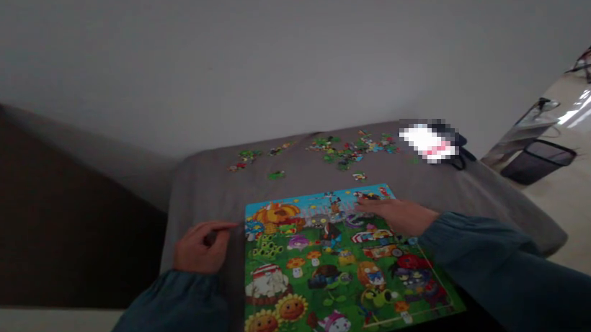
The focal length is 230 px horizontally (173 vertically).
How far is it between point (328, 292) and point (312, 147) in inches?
16.46

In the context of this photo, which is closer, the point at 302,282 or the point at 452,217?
the point at 452,217

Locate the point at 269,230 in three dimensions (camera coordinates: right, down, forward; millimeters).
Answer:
(-44, 156, 429)

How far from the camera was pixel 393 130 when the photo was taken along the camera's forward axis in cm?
60.9

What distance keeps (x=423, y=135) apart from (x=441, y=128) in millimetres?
47

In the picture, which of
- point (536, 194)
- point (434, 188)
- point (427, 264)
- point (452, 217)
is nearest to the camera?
point (452, 217)

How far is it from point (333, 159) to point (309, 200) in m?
0.15

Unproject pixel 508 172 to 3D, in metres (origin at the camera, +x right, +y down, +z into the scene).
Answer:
(1.322, 0.049, 1.237)

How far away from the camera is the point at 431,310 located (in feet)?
0.93

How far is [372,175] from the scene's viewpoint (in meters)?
0.51

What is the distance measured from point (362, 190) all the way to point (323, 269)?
0.22 meters

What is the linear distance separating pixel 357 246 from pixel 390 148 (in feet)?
1.13

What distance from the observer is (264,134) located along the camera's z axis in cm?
72.1

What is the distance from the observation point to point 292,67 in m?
0.78

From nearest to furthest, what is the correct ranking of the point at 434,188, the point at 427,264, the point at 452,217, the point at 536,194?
the point at 452,217
the point at 427,264
the point at 434,188
the point at 536,194

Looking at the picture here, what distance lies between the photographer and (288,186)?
51.1 cm

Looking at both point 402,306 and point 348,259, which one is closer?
point 402,306

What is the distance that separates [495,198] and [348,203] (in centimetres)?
31.0

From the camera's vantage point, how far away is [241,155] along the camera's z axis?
23.89 inches

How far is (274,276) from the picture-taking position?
1.177 feet

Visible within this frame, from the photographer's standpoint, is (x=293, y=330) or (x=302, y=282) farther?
(x=302, y=282)

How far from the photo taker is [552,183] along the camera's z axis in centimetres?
102.1

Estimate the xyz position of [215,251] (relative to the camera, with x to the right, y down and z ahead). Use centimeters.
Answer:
(-11.6, 16.9, 36.2)
